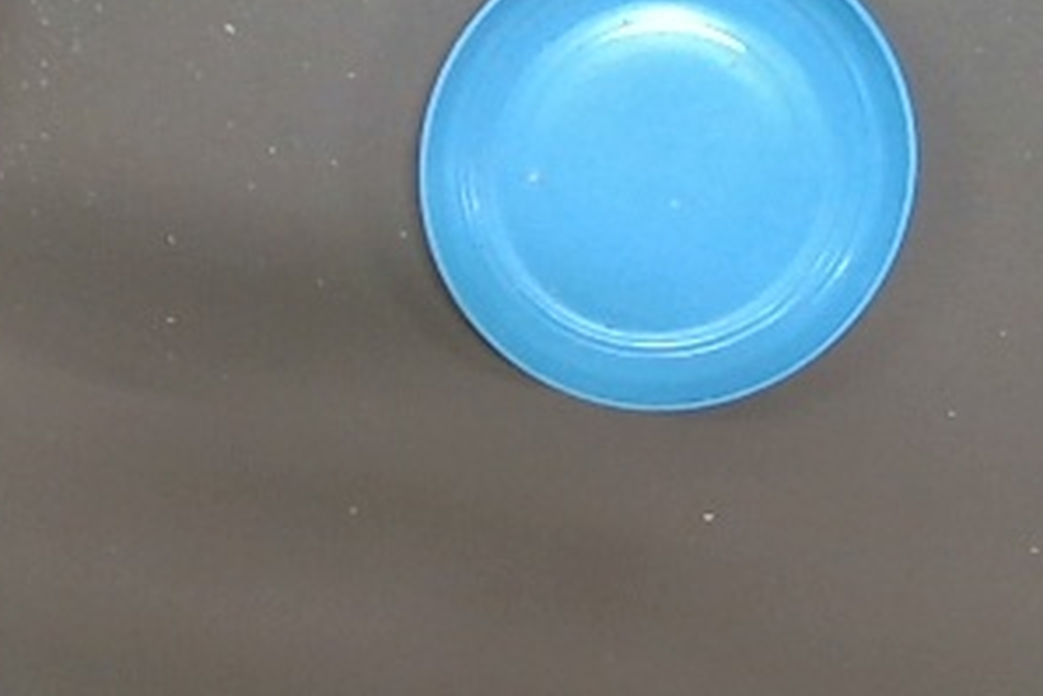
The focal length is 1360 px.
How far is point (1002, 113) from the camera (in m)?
0.558
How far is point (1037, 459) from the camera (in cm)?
59.9
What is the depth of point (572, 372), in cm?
57.9
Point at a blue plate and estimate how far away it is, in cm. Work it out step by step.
Position in the image: (670, 131)
Endpoints: (421, 164), (915, 164)
Span in the image = 915 − 421 = 494 px
Physical span ≈ 19.9 cm
Depth = focal length × physical span / span in the image = 1360 × 19.9 / 494 = 54.8 cm
